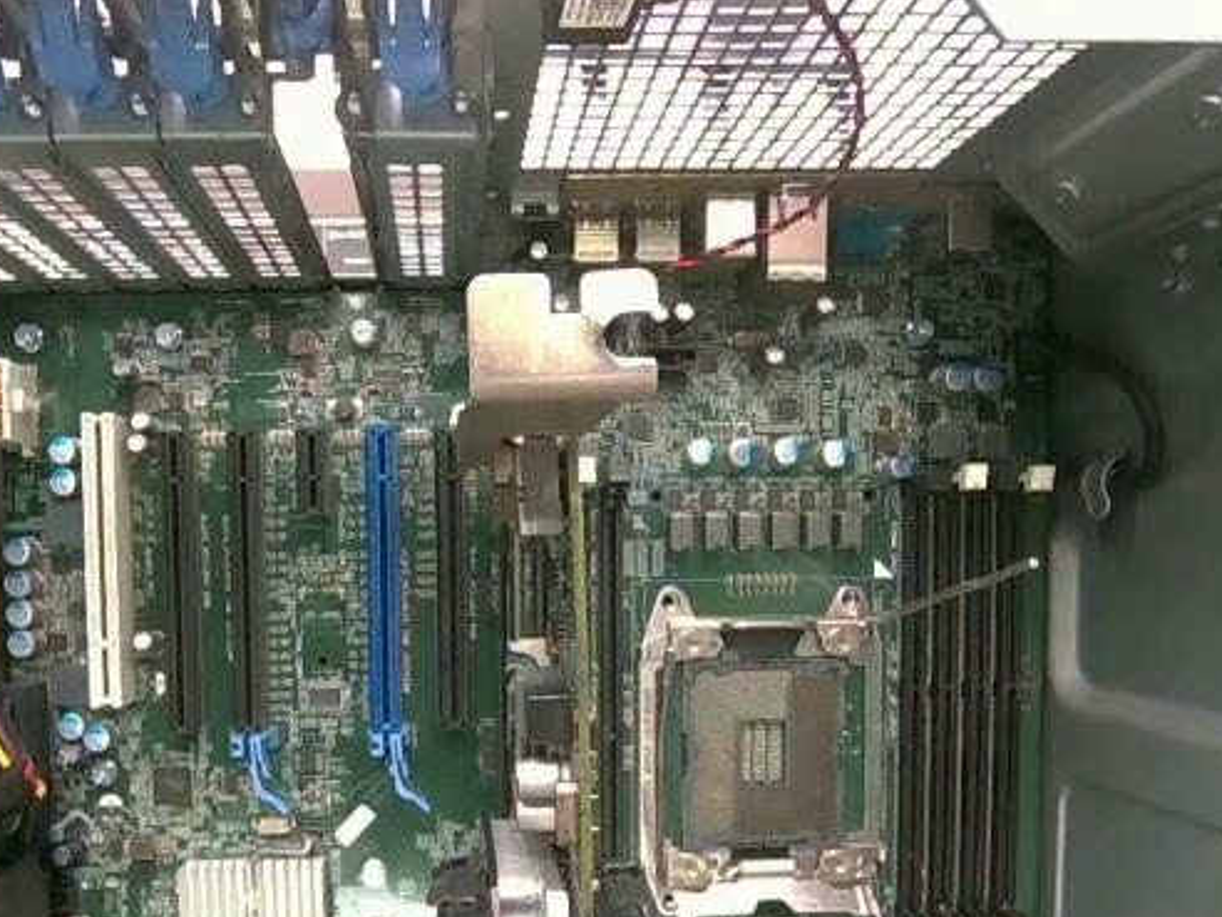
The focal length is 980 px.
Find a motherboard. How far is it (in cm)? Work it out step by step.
Pixel: (289, 622)
Edge pixels: (10, 650), (1038, 611)
Size in the image = sqrt((1038 - 10)^2 + (650 - 611)^2) = 1029 px
True size: about 31.5 cm
Depth = focal length * true size / size in the image = 980 * 31.5 / 1029 = 30.0 cm
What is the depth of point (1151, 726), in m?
0.264
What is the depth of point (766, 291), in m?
0.287
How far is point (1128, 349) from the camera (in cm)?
27.0
